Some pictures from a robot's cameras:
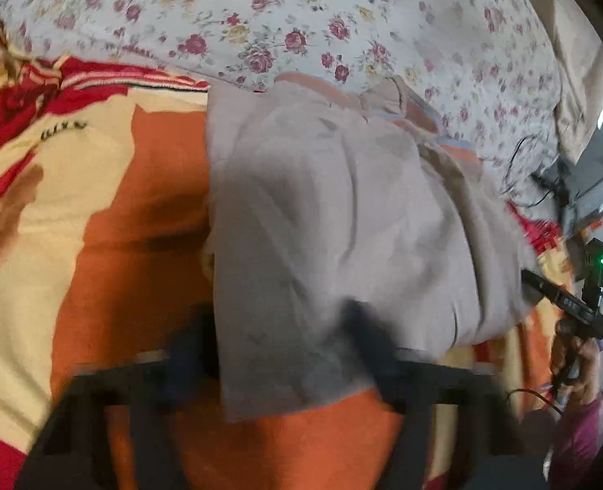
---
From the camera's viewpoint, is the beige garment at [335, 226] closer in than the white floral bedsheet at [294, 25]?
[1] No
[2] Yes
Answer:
2
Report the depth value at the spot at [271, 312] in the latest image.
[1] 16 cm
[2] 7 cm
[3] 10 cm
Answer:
3
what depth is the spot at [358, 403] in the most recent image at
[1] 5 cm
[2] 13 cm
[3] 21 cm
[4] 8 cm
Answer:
2
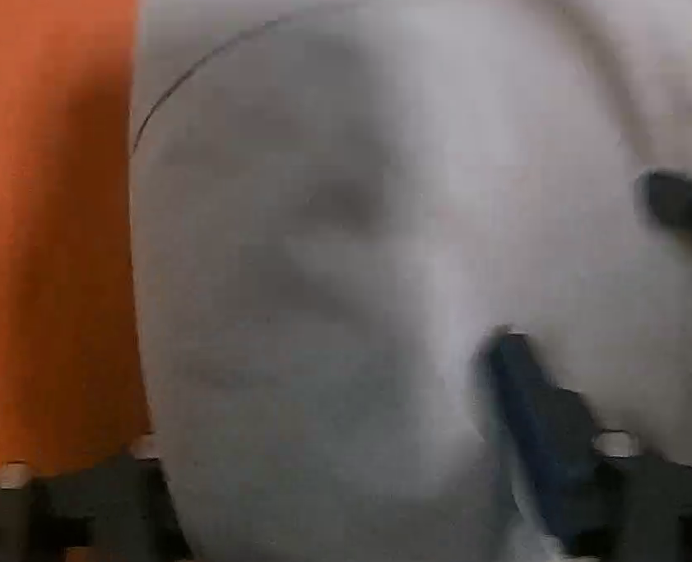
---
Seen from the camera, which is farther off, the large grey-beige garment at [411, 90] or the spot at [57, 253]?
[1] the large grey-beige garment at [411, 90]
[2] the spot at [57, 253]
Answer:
2
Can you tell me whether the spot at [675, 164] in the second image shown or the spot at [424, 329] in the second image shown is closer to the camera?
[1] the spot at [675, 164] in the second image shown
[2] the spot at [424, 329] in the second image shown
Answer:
2
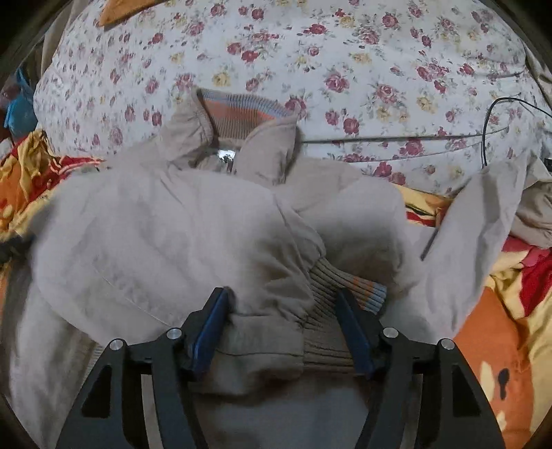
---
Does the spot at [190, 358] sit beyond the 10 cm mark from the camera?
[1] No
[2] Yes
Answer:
1
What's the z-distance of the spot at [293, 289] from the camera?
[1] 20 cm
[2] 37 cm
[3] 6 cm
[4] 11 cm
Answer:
4
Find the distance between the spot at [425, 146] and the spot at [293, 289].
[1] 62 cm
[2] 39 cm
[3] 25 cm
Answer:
3
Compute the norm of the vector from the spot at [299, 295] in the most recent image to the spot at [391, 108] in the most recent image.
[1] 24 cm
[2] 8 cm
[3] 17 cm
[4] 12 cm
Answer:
1
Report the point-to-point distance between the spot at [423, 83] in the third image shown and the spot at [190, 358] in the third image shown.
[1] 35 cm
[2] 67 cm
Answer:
1
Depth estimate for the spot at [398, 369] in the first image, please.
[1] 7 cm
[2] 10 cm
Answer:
1
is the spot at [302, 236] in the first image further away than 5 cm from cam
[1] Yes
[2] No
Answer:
1
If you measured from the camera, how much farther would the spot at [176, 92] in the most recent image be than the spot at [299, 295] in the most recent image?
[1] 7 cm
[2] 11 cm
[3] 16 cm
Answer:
2
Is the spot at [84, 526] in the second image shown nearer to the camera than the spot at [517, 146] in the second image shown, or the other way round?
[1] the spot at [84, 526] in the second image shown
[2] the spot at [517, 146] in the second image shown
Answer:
1
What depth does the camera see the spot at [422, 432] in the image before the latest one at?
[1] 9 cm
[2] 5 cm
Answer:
1
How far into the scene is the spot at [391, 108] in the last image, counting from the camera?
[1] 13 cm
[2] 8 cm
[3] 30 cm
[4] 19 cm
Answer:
4
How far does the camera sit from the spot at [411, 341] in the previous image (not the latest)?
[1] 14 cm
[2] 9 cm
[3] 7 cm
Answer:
2
